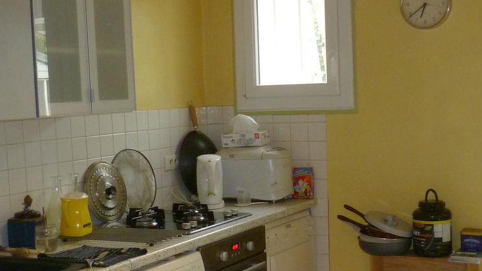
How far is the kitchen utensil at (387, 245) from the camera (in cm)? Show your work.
Endpoints: (358, 243), (410, 247)
Physical span ≈ 25.9 cm
Apparent span = √((410 − 358)² + (247 − 243)²) = 52 px
Focal length ≈ 820 px
Distance = focal length × physical span ÷ apparent span = 820 × 25.9 ÷ 52 = 408.4 cm
